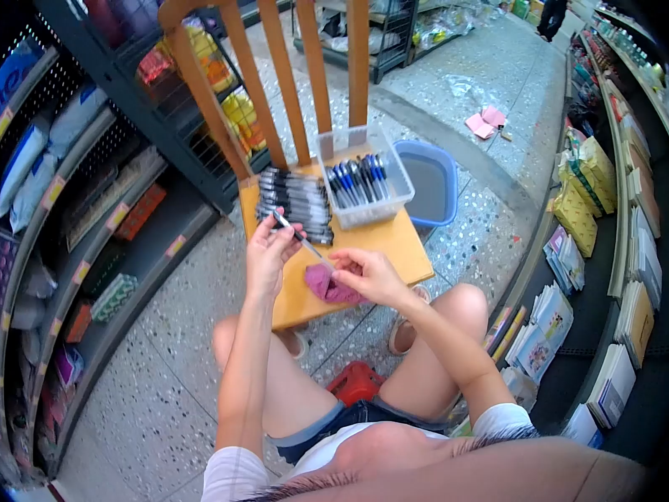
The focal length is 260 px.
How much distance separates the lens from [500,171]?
1.026m

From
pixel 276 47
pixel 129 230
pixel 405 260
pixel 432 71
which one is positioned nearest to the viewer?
pixel 276 47

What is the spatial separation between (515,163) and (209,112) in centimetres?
135.5

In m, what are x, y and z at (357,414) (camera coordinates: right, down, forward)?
(0.054, 0.351, 0.470)

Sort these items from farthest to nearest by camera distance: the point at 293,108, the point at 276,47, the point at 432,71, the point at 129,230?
1. the point at 432,71
2. the point at 129,230
3. the point at 293,108
4. the point at 276,47

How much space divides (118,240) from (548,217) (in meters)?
1.798

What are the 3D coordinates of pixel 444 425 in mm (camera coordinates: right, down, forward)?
(261, 401, 455)

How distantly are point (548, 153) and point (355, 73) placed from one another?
1.405 metres

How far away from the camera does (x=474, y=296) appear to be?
42.6 centimetres

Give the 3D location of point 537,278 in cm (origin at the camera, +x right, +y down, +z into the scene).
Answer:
(76.5, 9.9, 73.8)

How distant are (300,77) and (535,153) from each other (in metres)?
1.405

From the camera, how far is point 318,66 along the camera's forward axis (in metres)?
0.385

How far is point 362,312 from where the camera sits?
2.871ft

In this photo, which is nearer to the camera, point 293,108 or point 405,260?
point 293,108

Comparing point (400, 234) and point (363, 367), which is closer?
point (400, 234)

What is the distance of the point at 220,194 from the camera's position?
880 millimetres

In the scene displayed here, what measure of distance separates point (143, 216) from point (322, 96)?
0.828 m

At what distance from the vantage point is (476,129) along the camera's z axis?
3.535ft

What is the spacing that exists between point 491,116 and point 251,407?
5.379ft

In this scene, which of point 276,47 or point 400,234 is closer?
point 276,47

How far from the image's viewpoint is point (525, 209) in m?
0.980

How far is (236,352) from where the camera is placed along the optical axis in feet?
1.132

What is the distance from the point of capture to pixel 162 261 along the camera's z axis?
802 millimetres
